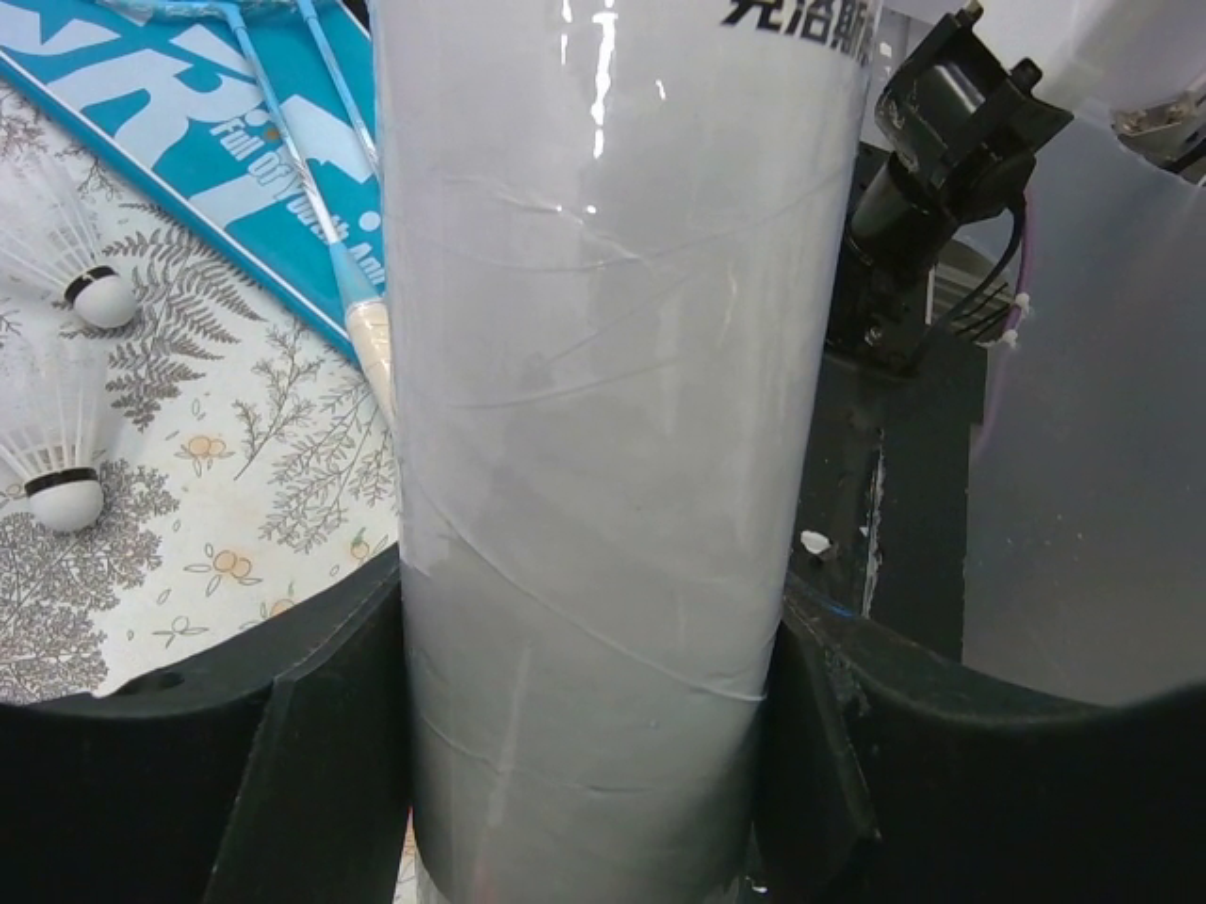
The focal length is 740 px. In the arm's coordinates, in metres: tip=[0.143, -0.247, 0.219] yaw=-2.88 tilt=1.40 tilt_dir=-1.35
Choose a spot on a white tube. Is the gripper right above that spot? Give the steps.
White tube: at (617, 174)
Spot straight below the gripper: (581, 548)
Gap right in the image ≈ -0.015 m (measured in the arm's xy plane; from this camera angle, the point appears right of the landing spot)
Gap up in the image ≈ 0.000 m
Image right, in the arm's axes = (cos(yaw), sin(yaw)) = (cos(-2.88), sin(-2.88)) = (-0.966, -0.259)
Image up, in the arm's axes = (-sin(yaw), cos(yaw)) = (0.259, -0.966)
Move = gap right × image right + gap up × image up = -0.015 × (-0.966, -0.259) + 0.000 × (0.259, -0.966) = (0.014, 0.004) m
Target = tip + move = (0.143, -0.247) + (0.014, 0.004) = (0.157, -0.243) m
Distance to move = √(0.014² + 0.004²) = 0.015 m
Lined up (within 0.02 m)? 0.015 < 0.02, so yes
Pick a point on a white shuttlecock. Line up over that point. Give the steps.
White shuttlecock: at (51, 400)
Spot straight below the gripper: (581, 548)
Gap right in the image ≈ -0.218 m
Gap up in the image ≈ 0.135 m
Image right, in the arm's axes = (cos(yaw), sin(yaw)) = (cos(-2.88), sin(-2.88)) = (-0.966, -0.259)
Image up, in the arm's axes = (-sin(yaw), cos(yaw)) = (0.259, -0.966)
Move = gap right × image right + gap up × image up = -0.218 × (-0.966, -0.259) + 0.135 × (0.259, -0.966) = (0.246, -0.074) m
Target = tip + move = (0.143, -0.247) + (0.246, -0.074) = (0.389, -0.321) m
Distance to move = √(0.246² + (-0.074)²) = 0.257 m
Lined up before the move (within 0.02 m)? 0.257 ≥ 0.02, so no
